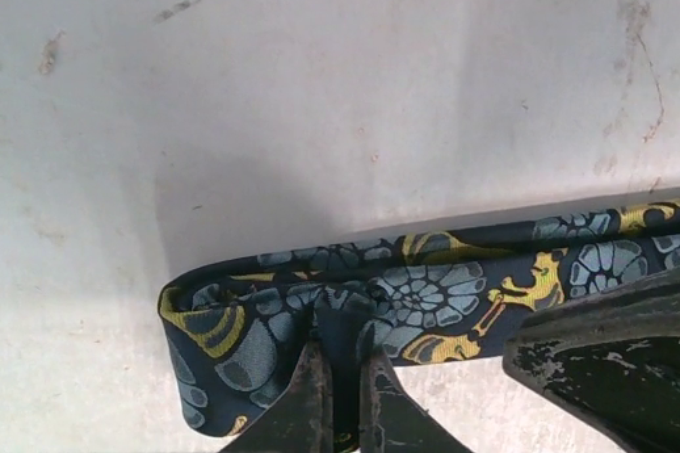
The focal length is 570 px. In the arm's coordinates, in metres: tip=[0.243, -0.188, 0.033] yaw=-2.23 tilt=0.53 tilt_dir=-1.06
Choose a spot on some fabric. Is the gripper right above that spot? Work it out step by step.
Fabric: pixel (428, 294)
Going straight down, the gripper lands at: (351, 355)
Offset right in the picture ≈ 0.026 m
Offset up in the picture ≈ 0.009 m
Picture right, in the arm's axes = (cos(yaw), sin(yaw)) = (cos(-2.23), sin(-2.23)) = (-0.612, -0.790)
Picture up, in the arm's axes = (-sin(yaw), cos(yaw)) = (0.790, -0.612)
Move = offset right × picture right + offset up × picture up = 0.026 × (-0.612, -0.790) + 0.009 × (0.790, -0.612) = (-0.009, -0.026) m
New position = tip + move = (0.243, -0.188) + (-0.009, -0.026) = (0.234, -0.214) m
Length of the move = √((-0.009)² + (-0.026)²) = 0.028 m
Lined up (within 0.02 m)? 0.028 ≥ 0.02, so no
